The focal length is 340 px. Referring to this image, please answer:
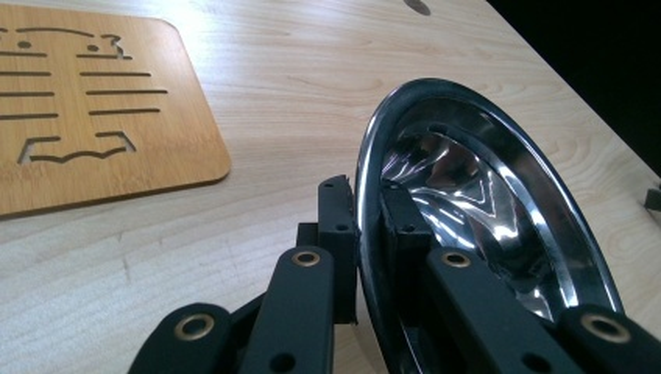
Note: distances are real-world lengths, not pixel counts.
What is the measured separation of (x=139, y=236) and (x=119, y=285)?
2.4cm

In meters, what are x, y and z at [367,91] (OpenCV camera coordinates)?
(0.033, -0.086, 0.302)

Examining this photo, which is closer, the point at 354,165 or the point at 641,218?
the point at 354,165

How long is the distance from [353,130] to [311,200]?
0.265ft

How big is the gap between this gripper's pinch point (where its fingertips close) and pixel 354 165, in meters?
0.130

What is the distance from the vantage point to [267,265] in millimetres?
174

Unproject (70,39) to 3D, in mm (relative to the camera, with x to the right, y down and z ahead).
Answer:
(-155, -88, 200)

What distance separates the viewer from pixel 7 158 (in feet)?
0.493

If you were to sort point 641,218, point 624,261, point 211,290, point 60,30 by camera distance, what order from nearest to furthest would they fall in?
point 211,290
point 60,30
point 624,261
point 641,218

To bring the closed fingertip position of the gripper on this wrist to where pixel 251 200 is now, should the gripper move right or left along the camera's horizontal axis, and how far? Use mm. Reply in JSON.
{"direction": "left", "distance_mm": 54}

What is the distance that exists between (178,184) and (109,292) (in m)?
0.059

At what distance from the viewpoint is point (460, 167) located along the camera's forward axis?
0.167m

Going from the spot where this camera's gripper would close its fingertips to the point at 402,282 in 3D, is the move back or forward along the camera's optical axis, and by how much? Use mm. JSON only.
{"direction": "back", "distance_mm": 38}

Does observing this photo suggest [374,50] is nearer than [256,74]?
No

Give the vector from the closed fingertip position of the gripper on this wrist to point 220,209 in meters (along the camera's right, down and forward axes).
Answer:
(-0.069, 0.005, 0.068)

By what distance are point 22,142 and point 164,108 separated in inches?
2.66

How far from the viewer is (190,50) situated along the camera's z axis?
0.787 ft

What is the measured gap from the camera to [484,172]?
16.8 centimetres

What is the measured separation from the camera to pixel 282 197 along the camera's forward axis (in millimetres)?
202

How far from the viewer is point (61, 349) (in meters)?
0.125

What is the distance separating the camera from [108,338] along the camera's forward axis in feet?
0.432

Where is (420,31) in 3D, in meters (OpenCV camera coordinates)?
(0.112, -0.195, 0.424)

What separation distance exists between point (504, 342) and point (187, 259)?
0.481 ft

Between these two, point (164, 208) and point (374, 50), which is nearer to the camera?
point (164, 208)

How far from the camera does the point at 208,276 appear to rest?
160mm

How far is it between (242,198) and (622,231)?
38.8 centimetres

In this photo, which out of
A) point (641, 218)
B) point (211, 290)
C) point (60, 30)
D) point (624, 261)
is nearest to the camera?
point (211, 290)
